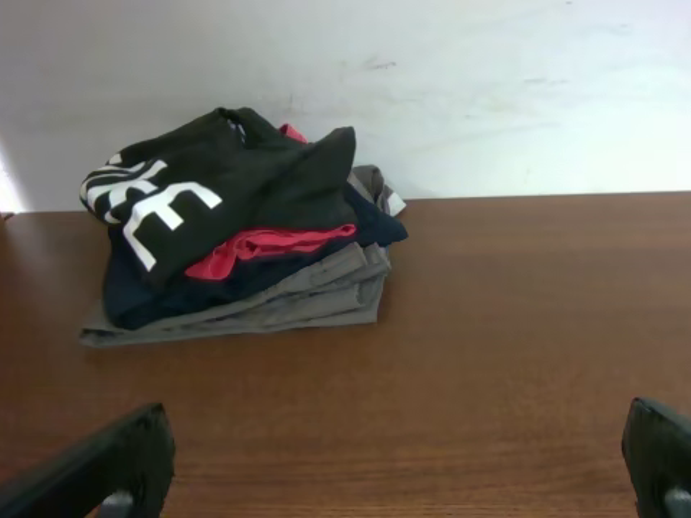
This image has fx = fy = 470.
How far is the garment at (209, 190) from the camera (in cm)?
40.5
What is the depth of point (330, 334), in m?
0.393
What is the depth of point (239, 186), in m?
0.382
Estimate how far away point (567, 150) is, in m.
0.599
